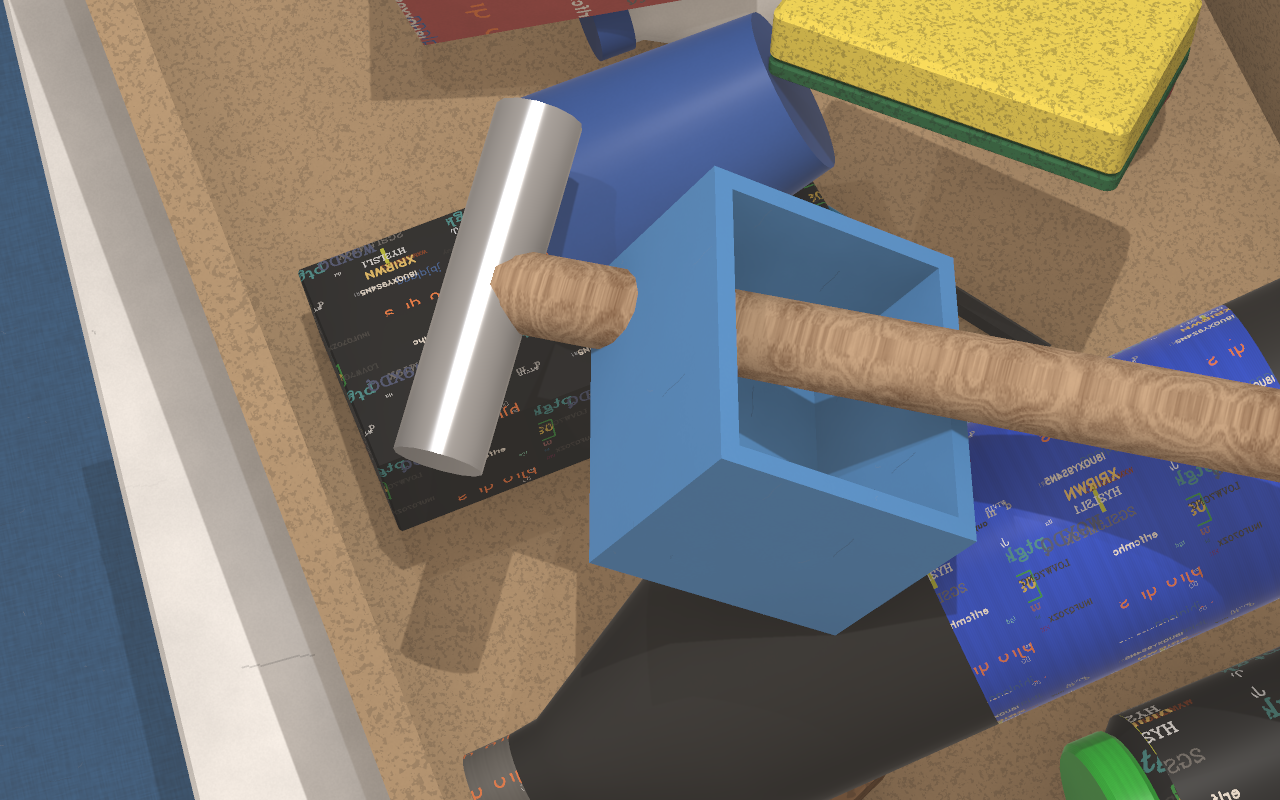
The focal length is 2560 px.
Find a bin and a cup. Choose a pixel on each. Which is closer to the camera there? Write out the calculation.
Bin: pixel (686, 419), depth ≈ 68.5 cm
Cup: pixel (680, 133), depth ≈ 79.7 cm
Comparison: 68.5 < 79.7
Answer: bin
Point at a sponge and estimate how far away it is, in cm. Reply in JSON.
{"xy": [999, 71], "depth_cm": 76.2}
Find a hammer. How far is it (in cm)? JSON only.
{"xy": [777, 341], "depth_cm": 71.7}
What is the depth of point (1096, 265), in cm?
93.4
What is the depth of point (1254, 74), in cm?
94.8
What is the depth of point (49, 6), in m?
0.96
